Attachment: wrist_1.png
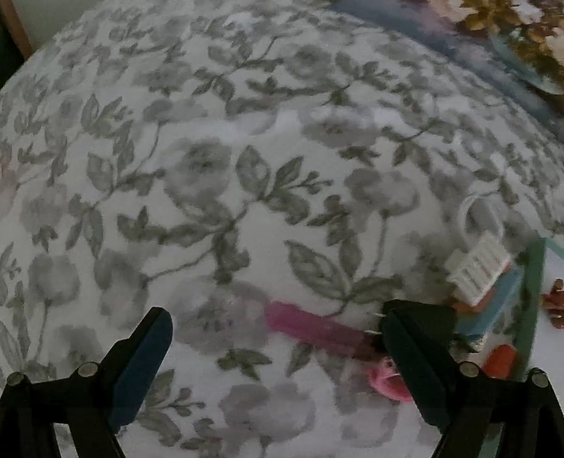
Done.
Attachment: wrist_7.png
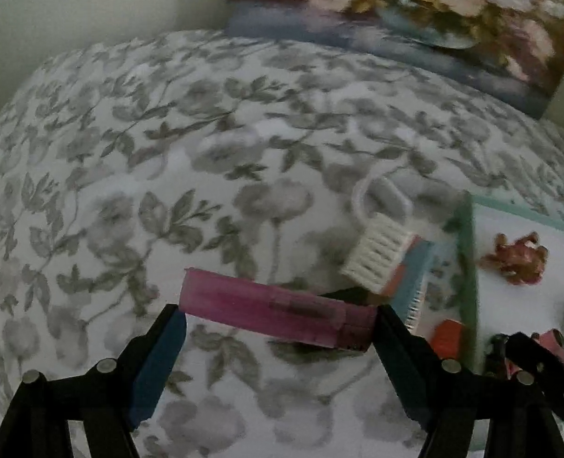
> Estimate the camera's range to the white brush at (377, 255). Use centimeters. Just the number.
18.6
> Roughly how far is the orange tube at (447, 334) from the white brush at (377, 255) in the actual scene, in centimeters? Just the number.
9.1
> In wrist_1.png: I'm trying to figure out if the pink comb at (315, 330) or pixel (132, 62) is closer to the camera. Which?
pink comb at (315, 330)
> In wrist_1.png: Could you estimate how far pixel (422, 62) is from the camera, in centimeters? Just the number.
30.8
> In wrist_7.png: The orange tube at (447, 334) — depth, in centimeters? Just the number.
18.5
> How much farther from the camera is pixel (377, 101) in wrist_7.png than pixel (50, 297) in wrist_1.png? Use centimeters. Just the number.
13.6
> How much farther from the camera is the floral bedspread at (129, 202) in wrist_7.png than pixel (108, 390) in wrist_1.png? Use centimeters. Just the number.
18.5
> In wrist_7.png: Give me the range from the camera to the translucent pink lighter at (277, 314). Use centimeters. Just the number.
10.6
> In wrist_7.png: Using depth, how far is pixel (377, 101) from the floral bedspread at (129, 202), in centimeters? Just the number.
30.3
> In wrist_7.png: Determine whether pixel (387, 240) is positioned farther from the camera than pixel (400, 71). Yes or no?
no
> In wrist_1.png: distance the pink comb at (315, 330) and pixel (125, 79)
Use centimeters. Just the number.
33.1
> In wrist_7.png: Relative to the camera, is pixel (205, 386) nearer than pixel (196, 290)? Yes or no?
no
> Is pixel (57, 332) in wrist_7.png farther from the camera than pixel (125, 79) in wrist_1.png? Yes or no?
no
